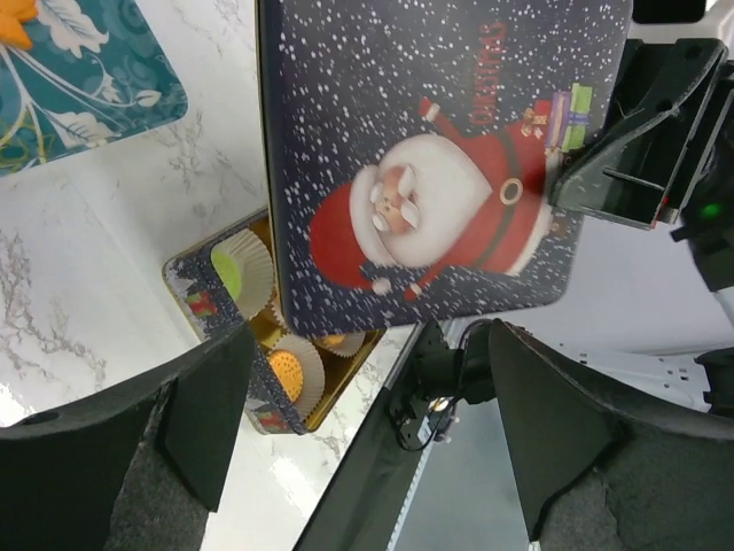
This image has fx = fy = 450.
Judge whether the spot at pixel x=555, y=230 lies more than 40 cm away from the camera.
no
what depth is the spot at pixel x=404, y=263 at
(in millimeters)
216 mm
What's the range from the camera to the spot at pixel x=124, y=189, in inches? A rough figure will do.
13 in
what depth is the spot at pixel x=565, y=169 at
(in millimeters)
226 mm
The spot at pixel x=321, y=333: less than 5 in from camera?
no
